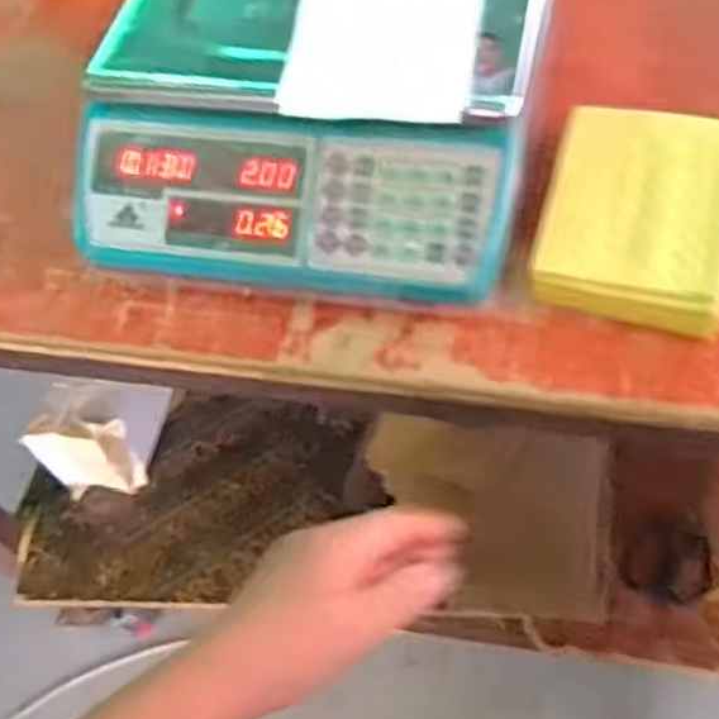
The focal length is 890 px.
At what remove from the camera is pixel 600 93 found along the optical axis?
26.48 inches

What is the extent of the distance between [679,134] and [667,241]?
0.09 meters

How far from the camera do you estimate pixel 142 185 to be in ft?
2.02

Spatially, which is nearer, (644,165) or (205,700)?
(205,700)

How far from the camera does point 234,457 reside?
115.8cm

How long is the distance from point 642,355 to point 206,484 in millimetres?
724

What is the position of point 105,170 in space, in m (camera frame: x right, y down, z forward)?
(-0.166, -0.126, 0.616)

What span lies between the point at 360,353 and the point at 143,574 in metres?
0.63

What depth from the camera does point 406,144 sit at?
57.5 cm

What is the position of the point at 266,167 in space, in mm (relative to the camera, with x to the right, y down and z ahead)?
(-59, -126, 597)

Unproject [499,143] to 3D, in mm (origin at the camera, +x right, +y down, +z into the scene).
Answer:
(90, -137, 560)

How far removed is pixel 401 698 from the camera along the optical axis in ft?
4.40

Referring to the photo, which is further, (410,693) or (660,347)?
(410,693)

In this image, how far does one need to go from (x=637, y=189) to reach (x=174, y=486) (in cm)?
75.6

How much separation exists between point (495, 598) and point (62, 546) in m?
0.53

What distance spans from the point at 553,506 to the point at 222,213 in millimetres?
526

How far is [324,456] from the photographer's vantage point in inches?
45.03

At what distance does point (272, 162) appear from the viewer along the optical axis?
1.957 feet

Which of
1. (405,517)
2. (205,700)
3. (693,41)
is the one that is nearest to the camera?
(205,700)

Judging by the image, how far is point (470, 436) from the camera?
957 mm

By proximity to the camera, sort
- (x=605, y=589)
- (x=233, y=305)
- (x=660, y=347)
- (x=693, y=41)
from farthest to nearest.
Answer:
(x=605, y=589)
(x=693, y=41)
(x=233, y=305)
(x=660, y=347)

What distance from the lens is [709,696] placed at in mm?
1194

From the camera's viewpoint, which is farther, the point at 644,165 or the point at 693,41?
the point at 693,41
